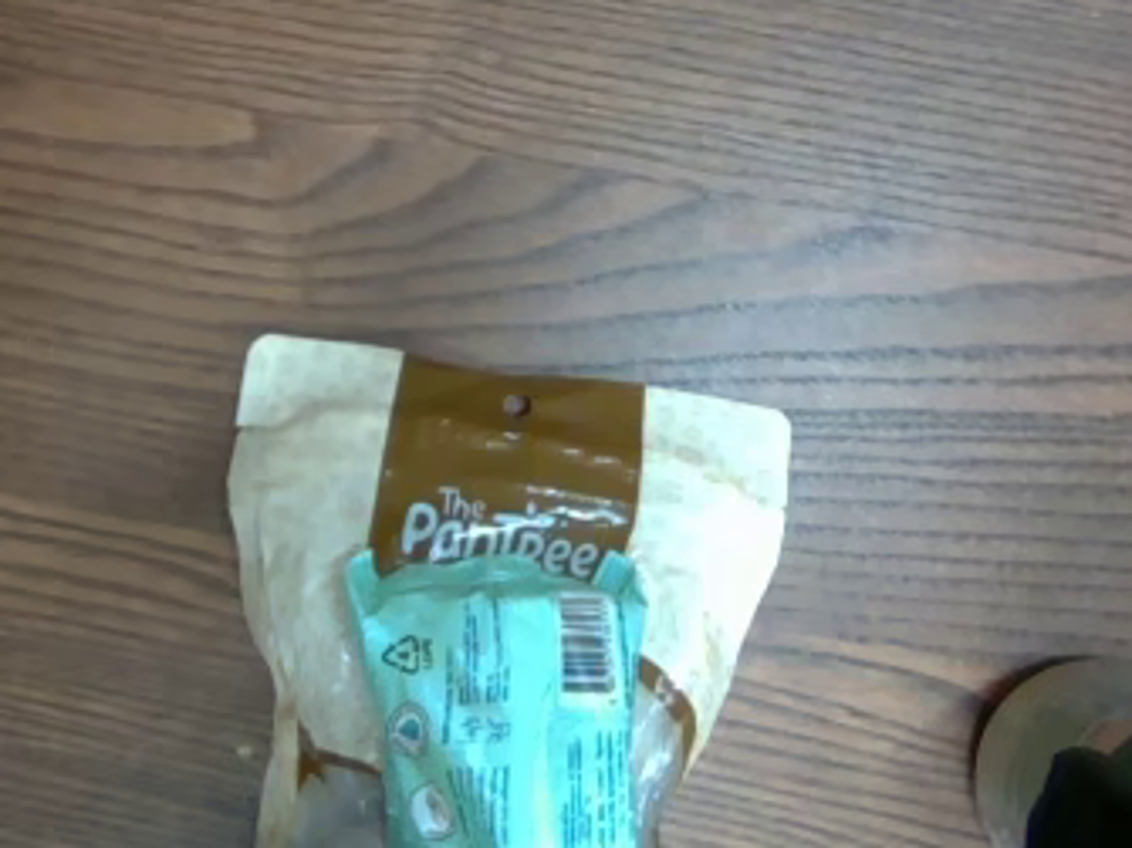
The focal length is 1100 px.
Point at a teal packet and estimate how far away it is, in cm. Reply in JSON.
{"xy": [498, 640], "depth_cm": 26.6}
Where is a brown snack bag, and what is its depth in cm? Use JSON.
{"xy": [424, 461], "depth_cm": 29.2}
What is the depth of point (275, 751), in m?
0.305
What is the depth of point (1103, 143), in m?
0.313
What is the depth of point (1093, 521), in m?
0.312
